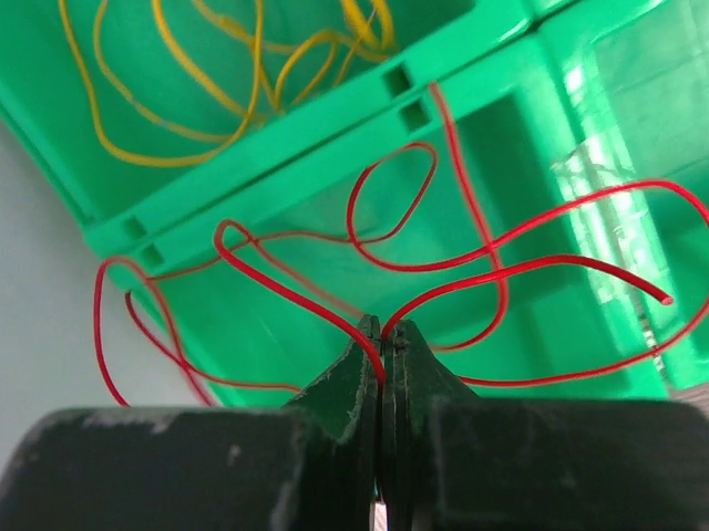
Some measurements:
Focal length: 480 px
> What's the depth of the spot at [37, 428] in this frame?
approximately 1.4 inches
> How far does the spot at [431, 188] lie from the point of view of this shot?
approximately 8.1 inches
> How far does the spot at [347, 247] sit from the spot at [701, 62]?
approximately 6.4 inches
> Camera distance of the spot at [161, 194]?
approximately 5.7 inches
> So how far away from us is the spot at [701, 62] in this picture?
approximately 6.8 inches
